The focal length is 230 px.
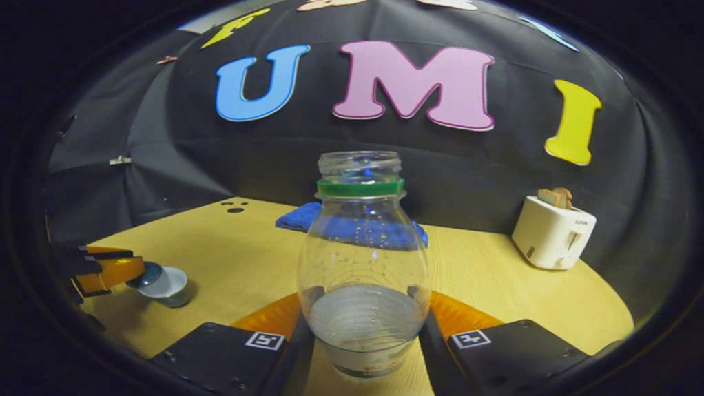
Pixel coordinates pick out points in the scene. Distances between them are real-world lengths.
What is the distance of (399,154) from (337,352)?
1.722ft

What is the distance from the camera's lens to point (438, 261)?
41.8 cm

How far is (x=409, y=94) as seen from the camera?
0.468 m

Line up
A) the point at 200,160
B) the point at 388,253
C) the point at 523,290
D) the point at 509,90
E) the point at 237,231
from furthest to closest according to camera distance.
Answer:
the point at 200,160
the point at 237,231
the point at 509,90
the point at 523,290
the point at 388,253

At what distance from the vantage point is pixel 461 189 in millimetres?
545

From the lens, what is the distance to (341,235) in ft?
0.302

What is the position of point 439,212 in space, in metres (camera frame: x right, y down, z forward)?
(0.254, 0.045, 0.603)

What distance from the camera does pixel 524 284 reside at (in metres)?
0.299

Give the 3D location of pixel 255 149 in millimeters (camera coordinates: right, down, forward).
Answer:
(-313, -181, 659)

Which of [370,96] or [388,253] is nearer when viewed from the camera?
[388,253]

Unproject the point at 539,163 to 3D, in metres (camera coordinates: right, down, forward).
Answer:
(0.502, -0.117, 0.431)

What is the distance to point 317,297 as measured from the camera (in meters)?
0.093

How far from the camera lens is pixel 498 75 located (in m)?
0.376

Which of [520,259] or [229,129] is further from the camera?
[229,129]

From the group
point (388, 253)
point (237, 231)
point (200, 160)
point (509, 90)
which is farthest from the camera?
point (200, 160)

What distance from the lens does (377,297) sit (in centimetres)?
8.7

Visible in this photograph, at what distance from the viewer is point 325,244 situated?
0.308 ft

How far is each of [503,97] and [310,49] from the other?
0.519 meters

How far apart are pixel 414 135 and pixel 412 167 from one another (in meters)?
0.096

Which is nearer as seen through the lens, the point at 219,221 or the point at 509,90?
the point at 509,90

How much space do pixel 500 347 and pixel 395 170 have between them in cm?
10.0

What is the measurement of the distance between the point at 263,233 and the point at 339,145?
0.330 m

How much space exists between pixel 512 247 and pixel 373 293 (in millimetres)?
578
